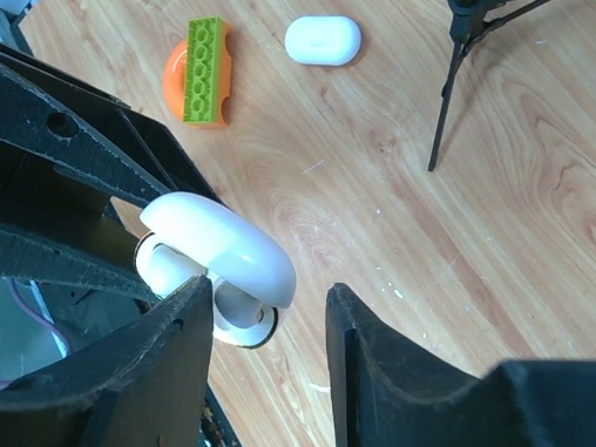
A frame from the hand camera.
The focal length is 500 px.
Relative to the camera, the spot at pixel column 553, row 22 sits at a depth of 0.371 m.
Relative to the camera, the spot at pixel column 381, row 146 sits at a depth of 0.424 m.
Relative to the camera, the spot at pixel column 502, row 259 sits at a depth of 0.385 m.
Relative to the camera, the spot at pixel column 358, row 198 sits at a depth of 0.432 m.
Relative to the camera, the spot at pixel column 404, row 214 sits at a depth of 0.416 m.
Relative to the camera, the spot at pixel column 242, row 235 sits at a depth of 0.143 m.
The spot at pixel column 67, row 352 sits 0.565 m from the camera.
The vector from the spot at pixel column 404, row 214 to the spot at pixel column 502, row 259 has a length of 0.083 m.
